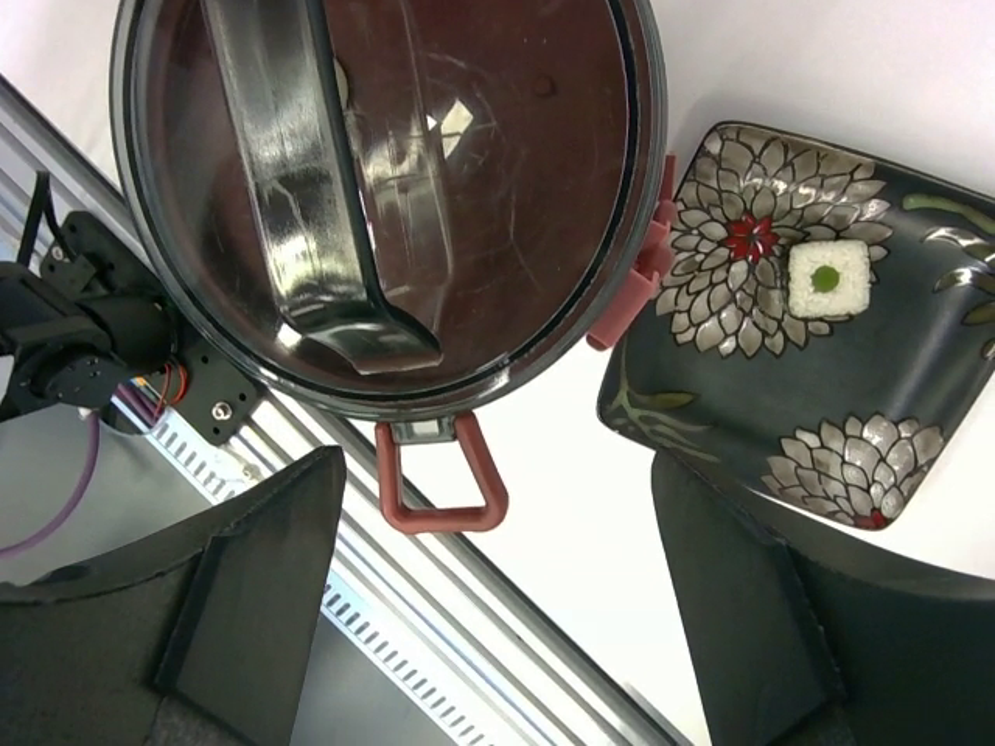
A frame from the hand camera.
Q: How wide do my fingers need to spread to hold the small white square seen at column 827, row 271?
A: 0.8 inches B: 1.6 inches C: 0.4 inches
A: B
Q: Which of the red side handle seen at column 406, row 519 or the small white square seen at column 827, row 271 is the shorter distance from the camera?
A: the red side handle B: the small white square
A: A
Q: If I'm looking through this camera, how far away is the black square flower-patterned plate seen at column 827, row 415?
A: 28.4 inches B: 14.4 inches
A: B
